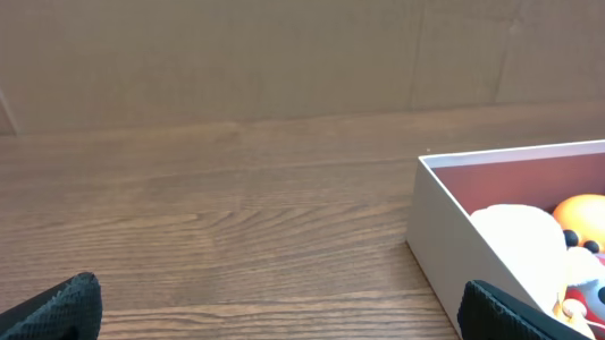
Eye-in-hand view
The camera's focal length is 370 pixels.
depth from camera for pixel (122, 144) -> I'd say 551 millimeters.
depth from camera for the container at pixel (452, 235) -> I'd say 269 millimeters.
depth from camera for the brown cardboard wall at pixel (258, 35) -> I'd say 544 millimeters.
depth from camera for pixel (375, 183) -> I'd say 448 millimeters.
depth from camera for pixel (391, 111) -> I'd say 629 millimeters.
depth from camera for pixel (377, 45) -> I'd say 570 millimeters.
